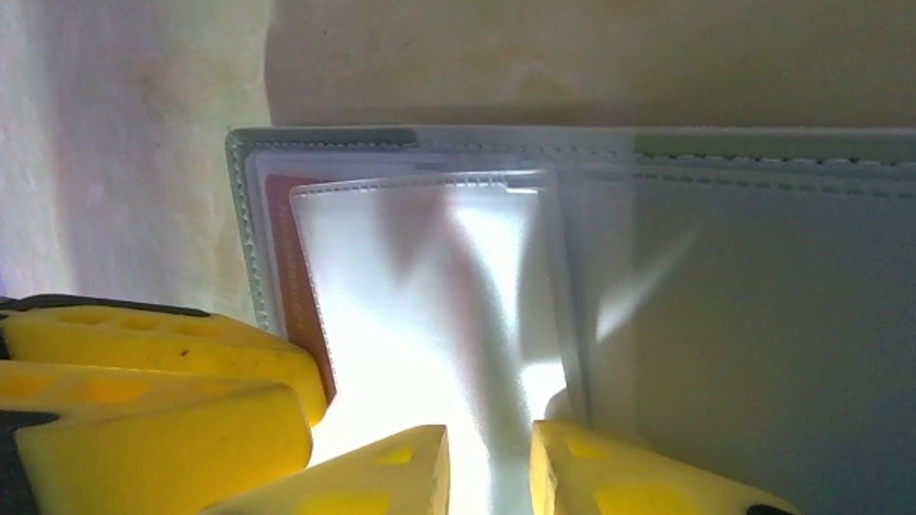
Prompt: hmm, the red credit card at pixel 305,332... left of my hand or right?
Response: left

